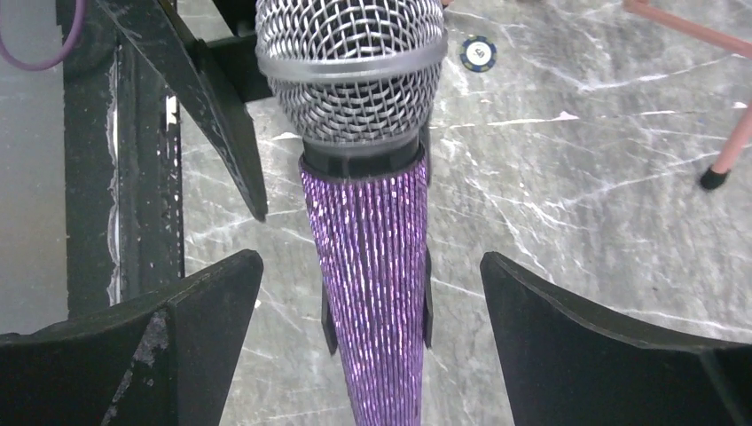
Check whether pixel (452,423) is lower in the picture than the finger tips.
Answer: Yes.
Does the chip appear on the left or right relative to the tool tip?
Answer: Right.
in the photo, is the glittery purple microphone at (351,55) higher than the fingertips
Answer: Yes.
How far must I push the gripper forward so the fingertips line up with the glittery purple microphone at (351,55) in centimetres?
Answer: 0.5 cm.
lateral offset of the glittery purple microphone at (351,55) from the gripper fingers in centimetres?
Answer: 0.2 cm to the left.
